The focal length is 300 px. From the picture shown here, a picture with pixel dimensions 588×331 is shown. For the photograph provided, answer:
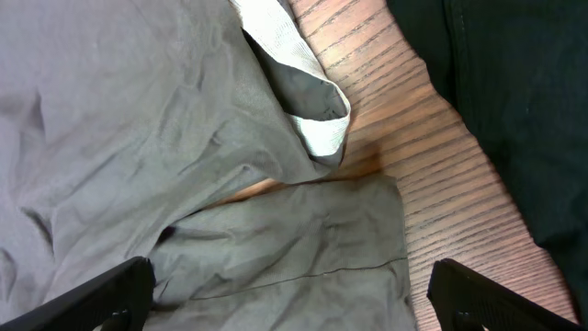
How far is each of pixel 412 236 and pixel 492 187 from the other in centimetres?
5.2

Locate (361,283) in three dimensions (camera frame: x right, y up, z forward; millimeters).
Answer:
(45, -77, 191)

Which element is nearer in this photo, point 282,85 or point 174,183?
point 282,85

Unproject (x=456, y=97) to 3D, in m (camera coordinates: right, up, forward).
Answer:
(0.086, 0.035, 0.155)

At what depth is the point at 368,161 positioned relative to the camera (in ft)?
0.576

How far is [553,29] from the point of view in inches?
5.41

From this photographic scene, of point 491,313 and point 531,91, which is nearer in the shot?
point 491,313

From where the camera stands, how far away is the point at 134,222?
0.683 feet

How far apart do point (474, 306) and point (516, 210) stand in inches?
4.83

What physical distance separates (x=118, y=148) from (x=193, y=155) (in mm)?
55

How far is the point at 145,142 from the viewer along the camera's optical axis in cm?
19.2

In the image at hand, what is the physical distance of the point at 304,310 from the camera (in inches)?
7.90

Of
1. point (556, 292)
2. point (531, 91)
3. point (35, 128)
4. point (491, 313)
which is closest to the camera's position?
point (491, 313)

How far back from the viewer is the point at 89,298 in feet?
0.218

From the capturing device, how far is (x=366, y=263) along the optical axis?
0.188 meters

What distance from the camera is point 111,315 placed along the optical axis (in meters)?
0.075

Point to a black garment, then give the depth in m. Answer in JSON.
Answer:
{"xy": [514, 109], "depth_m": 0.148}
